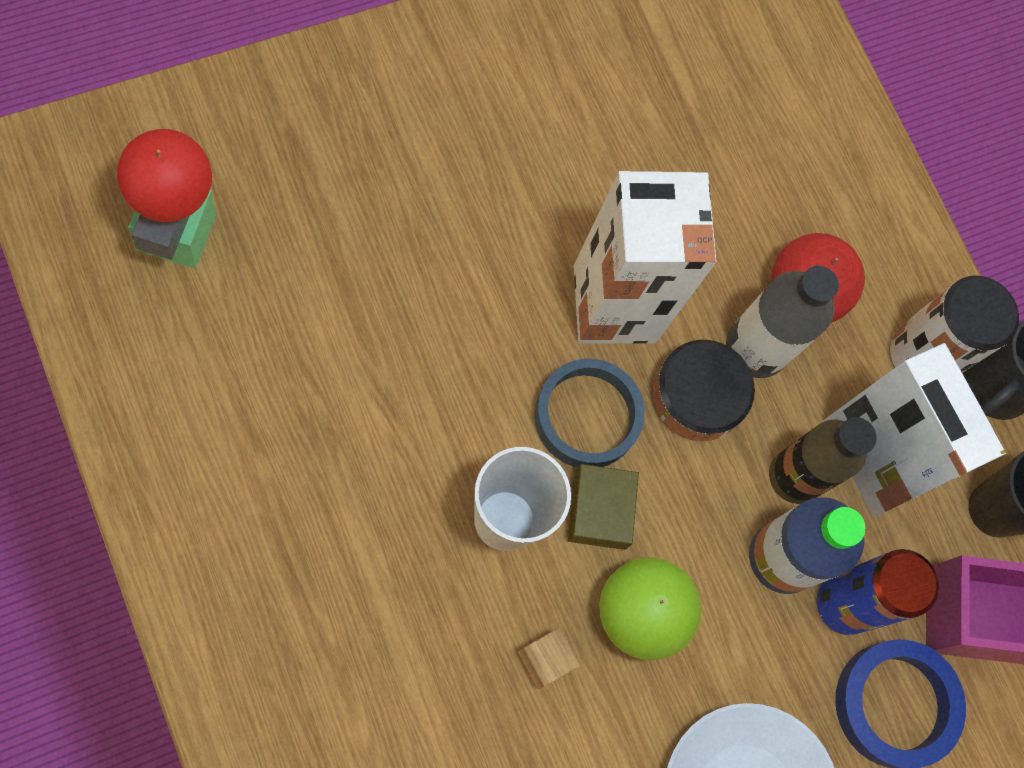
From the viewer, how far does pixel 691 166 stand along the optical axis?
1.27 m

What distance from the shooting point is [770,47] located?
131.9 cm

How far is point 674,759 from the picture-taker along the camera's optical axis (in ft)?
3.59

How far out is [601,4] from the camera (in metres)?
1.31

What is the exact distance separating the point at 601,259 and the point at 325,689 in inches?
16.23

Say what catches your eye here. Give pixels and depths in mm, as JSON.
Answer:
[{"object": "bottle", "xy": [822, 459], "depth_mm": 1088}]

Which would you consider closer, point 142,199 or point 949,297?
point 142,199

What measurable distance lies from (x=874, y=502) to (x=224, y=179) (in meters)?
0.64

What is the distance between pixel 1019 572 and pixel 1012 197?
1154mm

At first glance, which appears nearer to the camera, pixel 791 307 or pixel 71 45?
pixel 791 307

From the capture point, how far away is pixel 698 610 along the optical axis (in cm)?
109.2

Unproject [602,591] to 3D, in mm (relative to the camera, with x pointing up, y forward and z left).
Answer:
(-169, 1112, -74)

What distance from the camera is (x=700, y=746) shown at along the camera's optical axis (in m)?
1.11

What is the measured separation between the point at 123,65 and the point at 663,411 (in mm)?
1186

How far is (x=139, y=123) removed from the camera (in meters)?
1.21

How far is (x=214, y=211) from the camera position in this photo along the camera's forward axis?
3.886 ft

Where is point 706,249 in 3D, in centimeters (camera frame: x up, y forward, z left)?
(10.2, 102.9, -14.7)

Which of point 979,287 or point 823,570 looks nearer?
point 823,570
